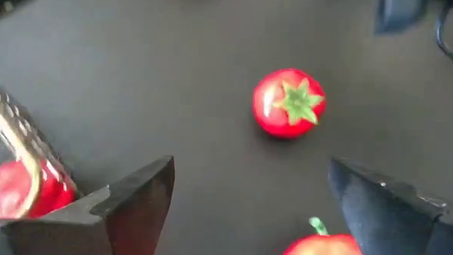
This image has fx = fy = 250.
For 'the gripper does not have the wrinkled red bell pepper at 8,181 on its ___ side' to be accurate in the camera view, which word goes in the blank, right or left? -> Right
If the arms must not cross, with one working from the image's left and the other from its right, which object goes to the left arm, the round red tomato at 288,98 or the wrinkled red bell pepper at 8,181? -> The wrinkled red bell pepper
